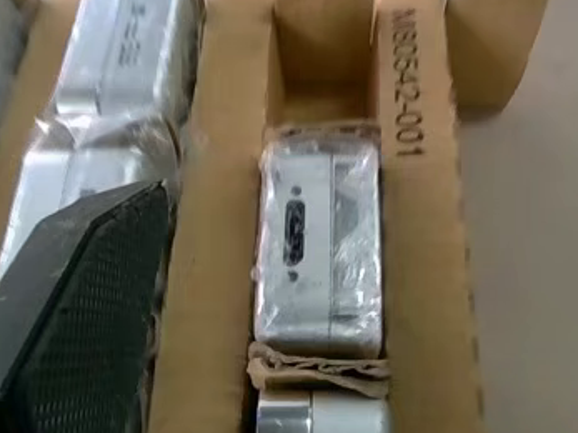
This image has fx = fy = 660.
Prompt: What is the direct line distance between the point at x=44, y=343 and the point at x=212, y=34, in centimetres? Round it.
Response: 11 cm

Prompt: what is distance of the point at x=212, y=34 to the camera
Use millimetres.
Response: 163 mm

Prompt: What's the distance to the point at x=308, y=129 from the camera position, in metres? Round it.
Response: 0.14 m

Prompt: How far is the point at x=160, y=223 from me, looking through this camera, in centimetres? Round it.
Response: 10 cm

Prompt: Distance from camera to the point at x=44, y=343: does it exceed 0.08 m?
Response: no

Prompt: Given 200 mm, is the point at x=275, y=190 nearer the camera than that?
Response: yes

